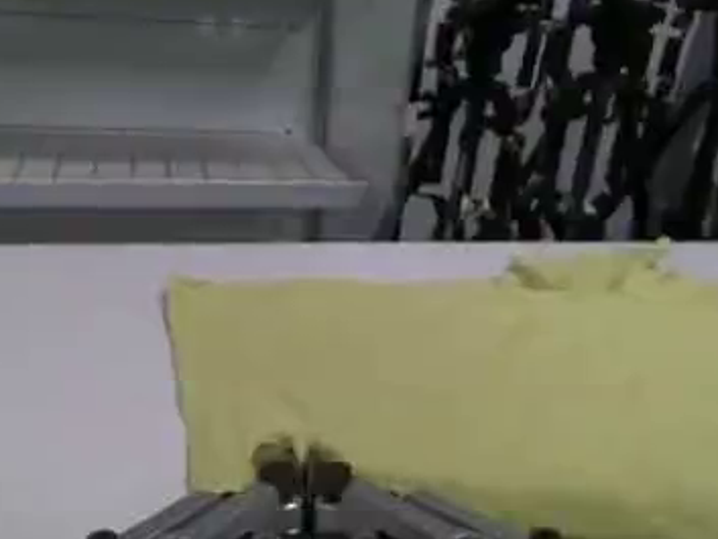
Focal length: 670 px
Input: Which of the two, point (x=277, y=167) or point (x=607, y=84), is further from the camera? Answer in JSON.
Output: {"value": "point (x=607, y=84)"}
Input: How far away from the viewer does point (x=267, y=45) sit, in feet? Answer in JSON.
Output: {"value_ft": 4.2}
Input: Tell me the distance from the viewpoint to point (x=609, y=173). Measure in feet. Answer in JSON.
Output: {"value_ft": 5.0}
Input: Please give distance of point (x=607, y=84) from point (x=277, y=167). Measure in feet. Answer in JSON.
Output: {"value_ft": 2.2}
